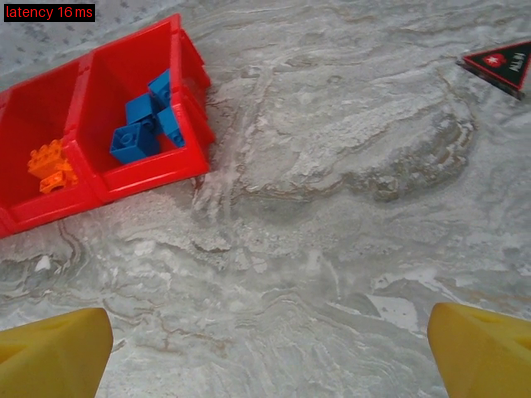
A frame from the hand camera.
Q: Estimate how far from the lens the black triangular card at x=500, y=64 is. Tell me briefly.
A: About 27.8 centimetres from the camera.
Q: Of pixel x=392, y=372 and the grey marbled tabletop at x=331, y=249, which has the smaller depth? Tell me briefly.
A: That's pixel x=392, y=372.
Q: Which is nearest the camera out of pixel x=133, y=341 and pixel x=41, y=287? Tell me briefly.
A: Pixel x=133, y=341 is closer.
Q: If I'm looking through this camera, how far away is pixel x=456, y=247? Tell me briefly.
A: It's 23.2 centimetres away.
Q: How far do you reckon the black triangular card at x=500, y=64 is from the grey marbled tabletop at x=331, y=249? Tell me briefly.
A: Somewhere around 21.8 centimetres.
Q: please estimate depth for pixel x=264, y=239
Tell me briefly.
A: Depth: 28.4 centimetres.
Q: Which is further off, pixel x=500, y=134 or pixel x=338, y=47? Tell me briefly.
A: Farther: pixel x=338, y=47
